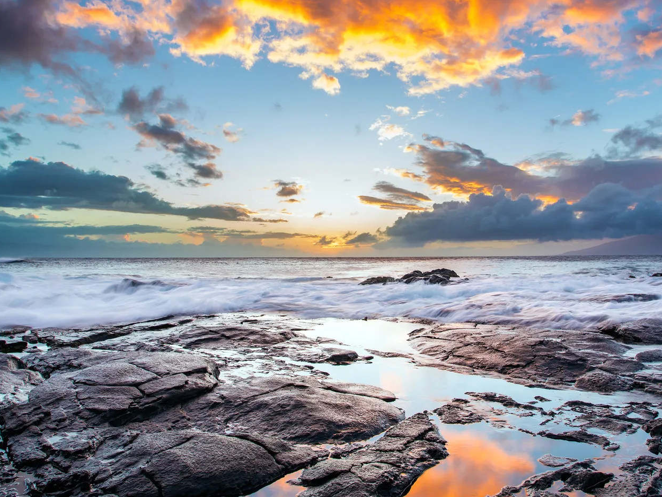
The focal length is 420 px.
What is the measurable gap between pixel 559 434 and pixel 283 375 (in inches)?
141

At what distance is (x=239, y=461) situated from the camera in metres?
3.37

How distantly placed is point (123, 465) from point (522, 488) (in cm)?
310

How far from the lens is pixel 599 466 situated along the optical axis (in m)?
3.14

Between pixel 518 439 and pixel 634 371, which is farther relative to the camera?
pixel 634 371

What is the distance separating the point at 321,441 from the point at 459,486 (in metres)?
1.33

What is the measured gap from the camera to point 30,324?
11422 mm

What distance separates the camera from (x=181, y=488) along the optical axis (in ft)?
10.3

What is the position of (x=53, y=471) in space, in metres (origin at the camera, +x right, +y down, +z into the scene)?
(-2.17, 1.78, 3.54)

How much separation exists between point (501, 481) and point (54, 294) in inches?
658

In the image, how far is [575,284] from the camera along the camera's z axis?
59.1ft

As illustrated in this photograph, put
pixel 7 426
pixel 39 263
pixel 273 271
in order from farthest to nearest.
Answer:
pixel 39 263, pixel 273 271, pixel 7 426

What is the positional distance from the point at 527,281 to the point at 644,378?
1677 centimetres

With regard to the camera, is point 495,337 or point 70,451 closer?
point 70,451

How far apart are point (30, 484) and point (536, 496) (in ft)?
12.3

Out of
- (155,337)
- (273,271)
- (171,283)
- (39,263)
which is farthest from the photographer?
(39,263)

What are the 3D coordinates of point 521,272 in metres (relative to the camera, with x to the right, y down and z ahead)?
(15.81, 2.07, 32.94)

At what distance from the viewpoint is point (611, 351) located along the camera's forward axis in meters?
6.59

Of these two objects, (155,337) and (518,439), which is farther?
(155,337)

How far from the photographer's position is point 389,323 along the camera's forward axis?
10790mm

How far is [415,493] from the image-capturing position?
2.98 metres

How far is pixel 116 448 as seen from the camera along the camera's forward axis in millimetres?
3867

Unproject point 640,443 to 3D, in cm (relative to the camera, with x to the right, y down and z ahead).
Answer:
(282, 178, 349)
